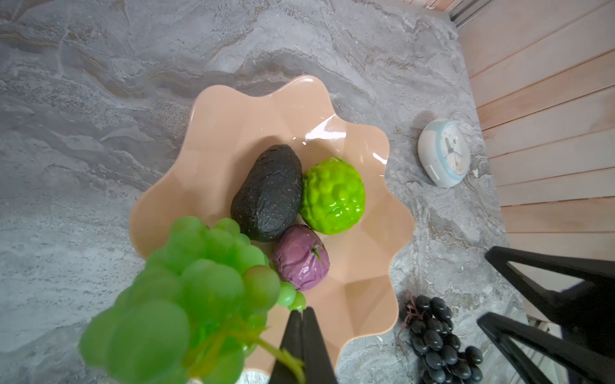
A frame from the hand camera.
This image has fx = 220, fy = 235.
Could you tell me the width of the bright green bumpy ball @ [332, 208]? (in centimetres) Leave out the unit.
5.7
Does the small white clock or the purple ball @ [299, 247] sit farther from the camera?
small white clock
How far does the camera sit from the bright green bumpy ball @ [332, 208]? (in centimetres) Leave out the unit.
19.1
